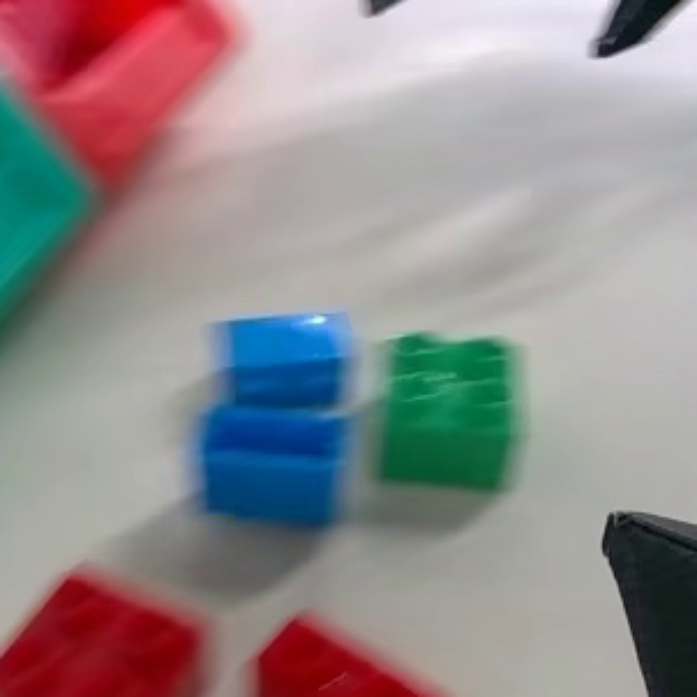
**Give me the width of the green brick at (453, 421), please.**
The physical width of the green brick at (453, 421) comes out to 3.1cm.

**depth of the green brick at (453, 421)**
Measured from the camera, the green brick at (453, 421) is 21.4cm away.

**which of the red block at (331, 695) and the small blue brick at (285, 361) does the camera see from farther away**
Between the red block at (331, 695) and the small blue brick at (285, 361), the more distant from the lens is the small blue brick.

